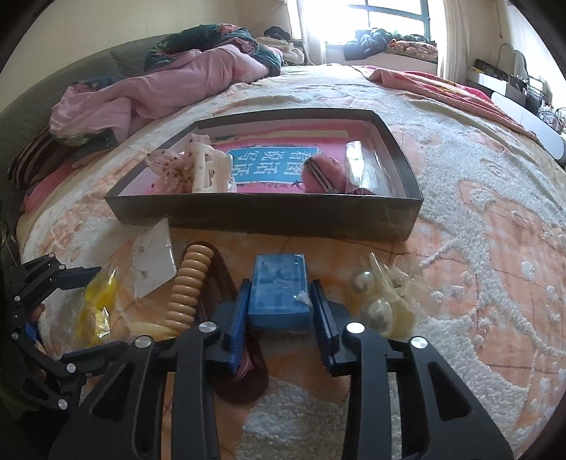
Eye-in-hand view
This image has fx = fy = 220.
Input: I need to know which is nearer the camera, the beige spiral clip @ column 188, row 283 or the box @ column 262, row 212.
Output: The beige spiral clip.
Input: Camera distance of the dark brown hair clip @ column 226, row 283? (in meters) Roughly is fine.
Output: 0.13 metres.
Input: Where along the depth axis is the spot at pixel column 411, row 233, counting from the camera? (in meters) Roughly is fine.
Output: 0.15 metres.
